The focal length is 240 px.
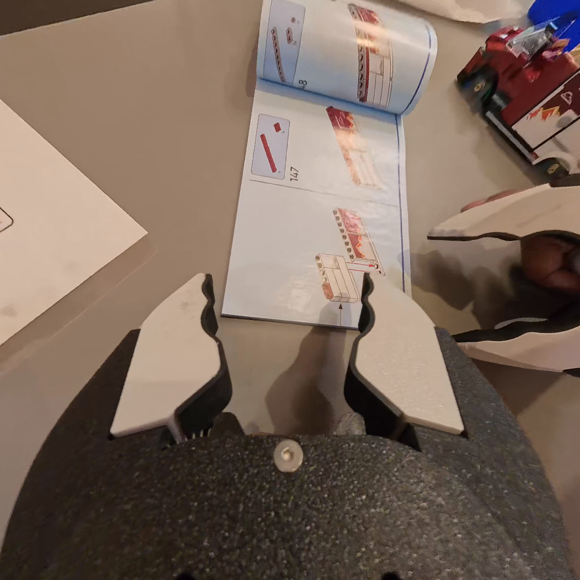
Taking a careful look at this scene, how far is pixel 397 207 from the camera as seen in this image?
7.42 inches

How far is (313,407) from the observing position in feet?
0.480

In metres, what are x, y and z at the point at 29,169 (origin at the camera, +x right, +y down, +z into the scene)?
(-0.158, -0.073, 0.148)

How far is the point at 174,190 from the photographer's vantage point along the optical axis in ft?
0.534

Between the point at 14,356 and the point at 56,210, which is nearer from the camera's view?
the point at 14,356

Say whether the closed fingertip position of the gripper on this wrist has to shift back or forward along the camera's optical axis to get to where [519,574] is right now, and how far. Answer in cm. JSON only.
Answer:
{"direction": "back", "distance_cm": 10.8}

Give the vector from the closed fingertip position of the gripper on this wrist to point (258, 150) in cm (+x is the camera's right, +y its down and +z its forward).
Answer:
(-2.3, -9.3, 3.4)

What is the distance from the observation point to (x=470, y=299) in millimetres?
186

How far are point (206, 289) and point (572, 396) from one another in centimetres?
27.2

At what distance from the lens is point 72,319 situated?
13.4 centimetres

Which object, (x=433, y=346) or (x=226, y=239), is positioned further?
(x=226, y=239)

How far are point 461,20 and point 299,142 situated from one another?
0.885 feet

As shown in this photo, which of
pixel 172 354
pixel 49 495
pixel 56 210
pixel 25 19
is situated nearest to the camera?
pixel 49 495

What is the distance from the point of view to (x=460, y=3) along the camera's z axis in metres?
0.260

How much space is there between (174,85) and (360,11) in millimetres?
144

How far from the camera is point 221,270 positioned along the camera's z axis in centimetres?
15.6

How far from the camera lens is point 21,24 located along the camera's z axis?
0.170 meters

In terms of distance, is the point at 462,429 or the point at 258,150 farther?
the point at 258,150

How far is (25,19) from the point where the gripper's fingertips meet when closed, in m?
0.262

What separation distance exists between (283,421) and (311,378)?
0.096ft

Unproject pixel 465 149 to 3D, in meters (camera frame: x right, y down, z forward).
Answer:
(0.162, -0.130, 0.225)

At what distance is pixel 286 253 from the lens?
0.164m

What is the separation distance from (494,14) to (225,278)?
40.9 centimetres

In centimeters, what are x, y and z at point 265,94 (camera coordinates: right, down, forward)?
(-1.9, -15.3, 19.1)

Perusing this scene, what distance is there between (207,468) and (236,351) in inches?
3.92

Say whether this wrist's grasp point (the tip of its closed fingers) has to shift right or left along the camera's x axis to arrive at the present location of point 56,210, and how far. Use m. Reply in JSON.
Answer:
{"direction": "left", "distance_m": 0.139}

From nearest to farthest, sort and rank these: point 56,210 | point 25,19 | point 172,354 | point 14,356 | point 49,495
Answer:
point 49,495 < point 172,354 < point 14,356 < point 56,210 < point 25,19
